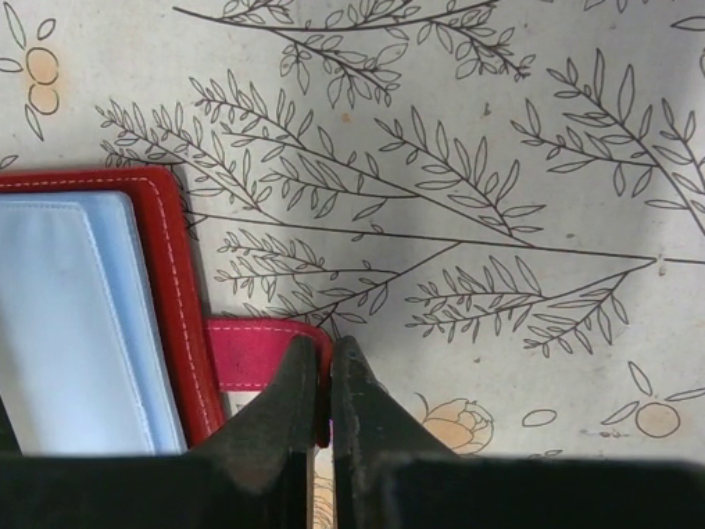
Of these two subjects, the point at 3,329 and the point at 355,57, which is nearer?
the point at 355,57

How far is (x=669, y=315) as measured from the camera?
0.423 feet

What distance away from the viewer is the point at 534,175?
12.6 centimetres

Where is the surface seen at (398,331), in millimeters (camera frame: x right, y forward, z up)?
(11, 147, -16)

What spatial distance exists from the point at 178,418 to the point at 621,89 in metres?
0.135

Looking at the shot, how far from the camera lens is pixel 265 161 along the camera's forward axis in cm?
14.0

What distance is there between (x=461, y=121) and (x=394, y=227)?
0.090 feet

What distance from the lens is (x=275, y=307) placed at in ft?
0.502

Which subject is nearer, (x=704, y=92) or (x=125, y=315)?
(x=704, y=92)

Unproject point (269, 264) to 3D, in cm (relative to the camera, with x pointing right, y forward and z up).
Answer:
(-2.1, 14.9, 0.0)

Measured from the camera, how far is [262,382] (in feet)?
0.523

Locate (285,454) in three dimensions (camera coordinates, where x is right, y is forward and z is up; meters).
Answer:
(-0.009, 0.076, -0.024)

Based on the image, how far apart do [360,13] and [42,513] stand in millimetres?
115

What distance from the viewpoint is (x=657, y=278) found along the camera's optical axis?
5.01 inches

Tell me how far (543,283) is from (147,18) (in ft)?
0.352

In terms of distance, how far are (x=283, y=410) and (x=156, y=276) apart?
0.243 ft

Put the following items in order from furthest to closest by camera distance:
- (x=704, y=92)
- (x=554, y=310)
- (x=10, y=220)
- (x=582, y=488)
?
1. (x=10, y=220)
2. (x=554, y=310)
3. (x=704, y=92)
4. (x=582, y=488)

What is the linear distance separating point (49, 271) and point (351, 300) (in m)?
0.082

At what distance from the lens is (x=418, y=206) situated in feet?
0.442

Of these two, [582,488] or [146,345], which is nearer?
[582,488]

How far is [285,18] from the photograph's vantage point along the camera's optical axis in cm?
12.8

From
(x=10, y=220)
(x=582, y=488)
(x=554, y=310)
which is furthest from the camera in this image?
(x=10, y=220)

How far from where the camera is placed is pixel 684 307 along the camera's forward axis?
128mm
